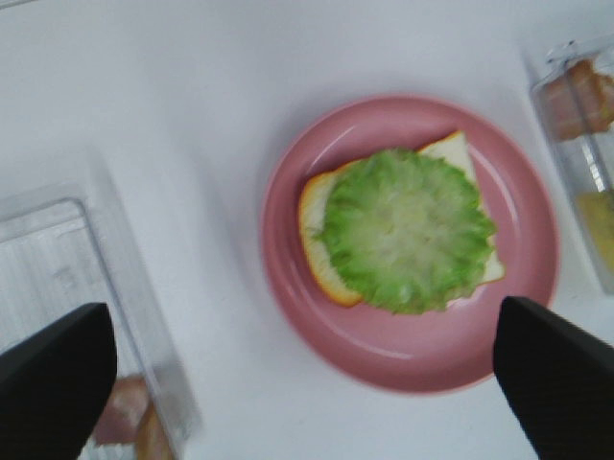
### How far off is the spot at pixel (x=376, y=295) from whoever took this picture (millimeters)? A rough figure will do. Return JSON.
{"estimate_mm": 313}

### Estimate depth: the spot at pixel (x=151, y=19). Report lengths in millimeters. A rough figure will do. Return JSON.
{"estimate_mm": 341}

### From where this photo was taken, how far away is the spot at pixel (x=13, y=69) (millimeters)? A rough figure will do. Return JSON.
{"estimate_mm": 328}

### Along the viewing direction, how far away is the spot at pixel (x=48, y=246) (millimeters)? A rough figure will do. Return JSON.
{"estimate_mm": 324}

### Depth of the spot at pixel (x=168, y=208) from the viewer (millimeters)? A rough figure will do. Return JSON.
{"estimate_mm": 334}

